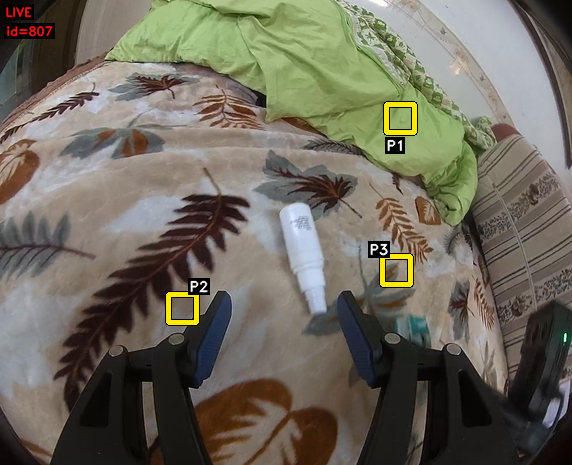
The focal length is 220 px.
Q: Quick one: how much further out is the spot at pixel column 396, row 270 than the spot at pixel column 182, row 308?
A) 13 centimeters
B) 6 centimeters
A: A) 13 centimeters
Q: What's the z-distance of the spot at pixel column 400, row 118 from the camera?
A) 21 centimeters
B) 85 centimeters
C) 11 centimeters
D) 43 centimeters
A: D) 43 centimeters
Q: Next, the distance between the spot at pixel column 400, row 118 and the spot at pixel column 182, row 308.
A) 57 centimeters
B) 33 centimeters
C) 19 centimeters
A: A) 57 centimeters
